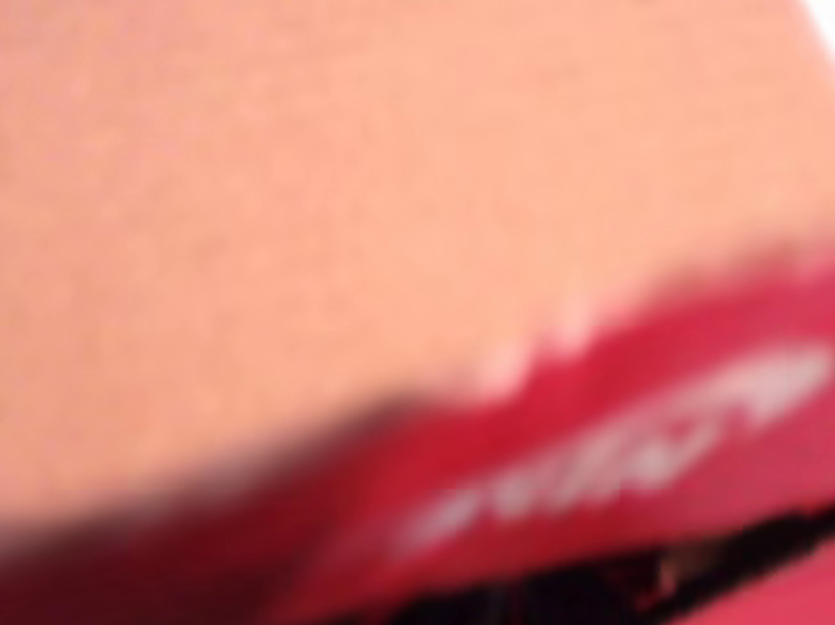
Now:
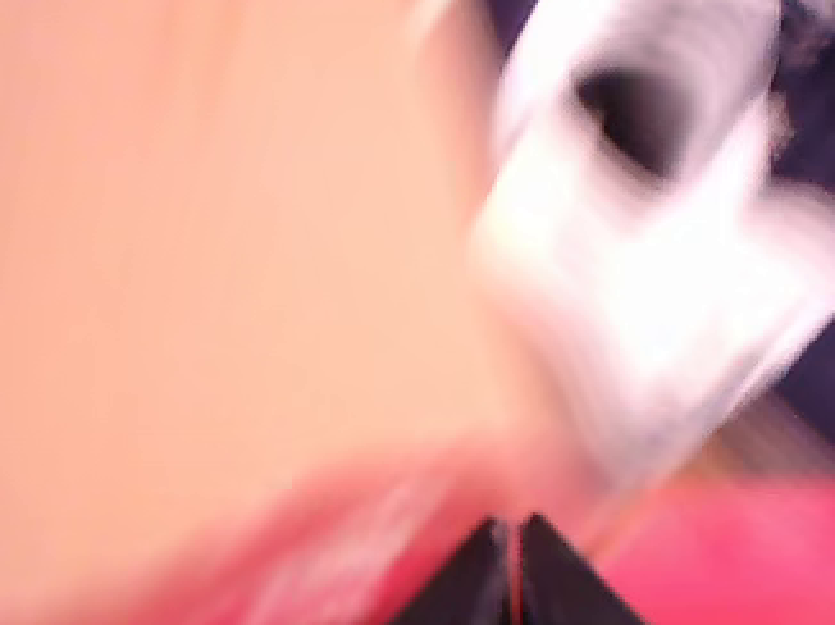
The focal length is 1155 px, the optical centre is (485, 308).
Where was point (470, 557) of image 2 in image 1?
on the gripper
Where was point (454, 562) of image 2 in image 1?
on the gripper
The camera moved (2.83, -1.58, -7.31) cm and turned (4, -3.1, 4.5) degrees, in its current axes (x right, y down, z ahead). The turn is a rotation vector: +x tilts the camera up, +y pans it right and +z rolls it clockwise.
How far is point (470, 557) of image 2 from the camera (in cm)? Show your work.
Same point in image 1: it moves with the camera, so can't triangulate
Depth by eye ≈ 11.9 cm
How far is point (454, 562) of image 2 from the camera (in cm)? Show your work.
Same point in image 1: it moves with the camera, so can't triangulate
Depth by eye ≈ 11.8 cm
